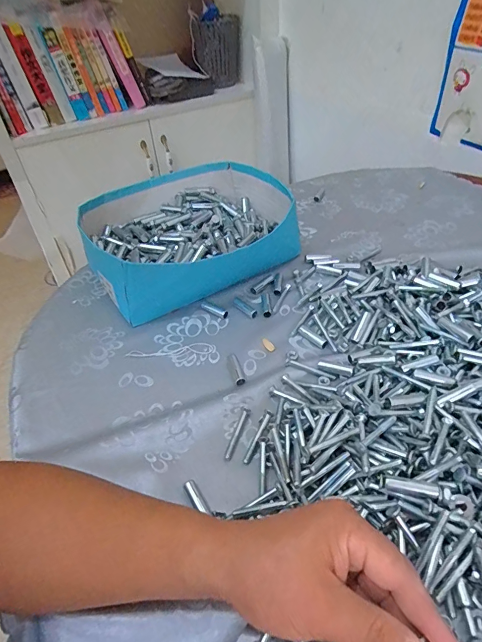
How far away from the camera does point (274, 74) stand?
118.7 cm

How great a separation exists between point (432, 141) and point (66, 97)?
0.927 m

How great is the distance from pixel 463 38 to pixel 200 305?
0.681 m

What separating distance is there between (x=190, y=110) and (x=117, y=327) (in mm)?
924

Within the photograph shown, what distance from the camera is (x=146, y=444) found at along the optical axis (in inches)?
15.02

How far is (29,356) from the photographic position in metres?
0.493

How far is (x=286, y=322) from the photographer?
1.658 ft

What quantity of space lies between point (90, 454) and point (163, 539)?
0.487 feet

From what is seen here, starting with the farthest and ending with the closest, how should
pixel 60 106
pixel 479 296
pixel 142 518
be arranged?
pixel 60 106 > pixel 479 296 > pixel 142 518

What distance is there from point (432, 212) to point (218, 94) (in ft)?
2.673

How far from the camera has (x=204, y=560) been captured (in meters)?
0.240

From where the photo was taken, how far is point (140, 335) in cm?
50.8

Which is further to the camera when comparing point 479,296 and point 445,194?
point 445,194

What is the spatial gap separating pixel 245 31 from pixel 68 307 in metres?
1.057

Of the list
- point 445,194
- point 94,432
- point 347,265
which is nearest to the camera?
point 94,432

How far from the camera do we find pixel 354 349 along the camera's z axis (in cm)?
45.9

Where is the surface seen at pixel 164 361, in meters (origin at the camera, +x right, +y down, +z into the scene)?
(-0.091, 0.049, 0.471)

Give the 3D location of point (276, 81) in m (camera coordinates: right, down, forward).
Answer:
(0.108, -0.731, 1.207)

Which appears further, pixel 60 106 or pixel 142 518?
pixel 60 106

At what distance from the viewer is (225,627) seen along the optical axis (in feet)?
0.911

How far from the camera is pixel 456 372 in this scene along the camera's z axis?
1.345 feet

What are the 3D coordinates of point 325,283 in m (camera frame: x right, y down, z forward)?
(0.119, -0.053, 0.554)

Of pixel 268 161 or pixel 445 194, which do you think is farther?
pixel 268 161
